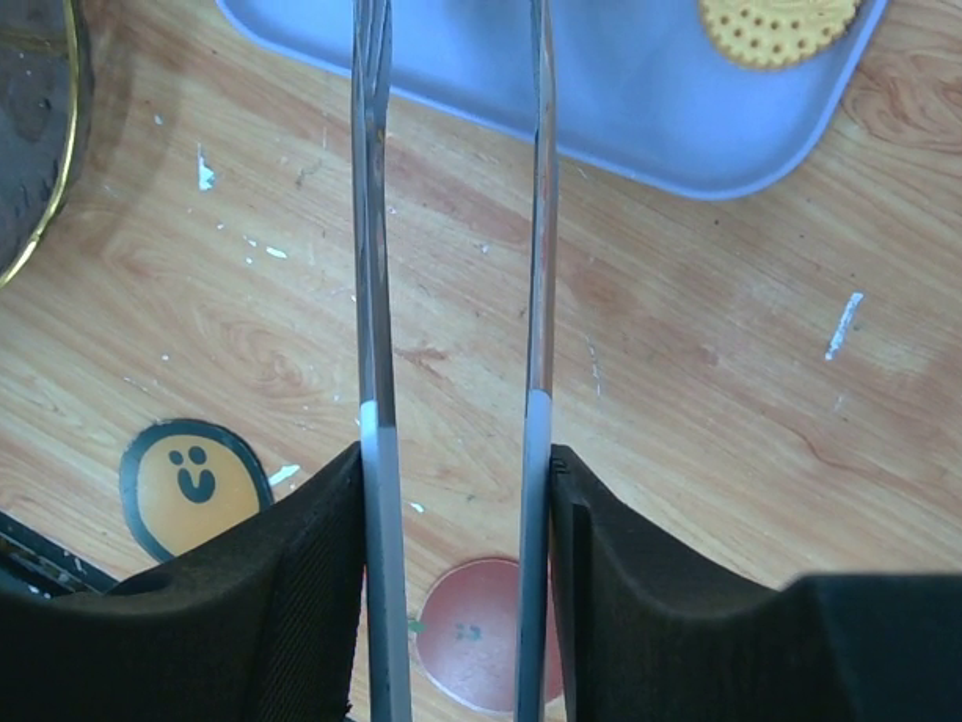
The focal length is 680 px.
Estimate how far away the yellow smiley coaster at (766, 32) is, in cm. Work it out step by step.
Real span ≈ 3.9 cm
Edge pixels: (708, 35), (841, 35)
Span in pixels = 841 - 708 = 133 px
Depth = focal length · real span / span in pixels = 680 · 3.9 / 133 = 19.9 cm
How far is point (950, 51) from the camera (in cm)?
20.7
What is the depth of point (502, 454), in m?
0.285
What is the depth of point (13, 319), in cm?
31.9
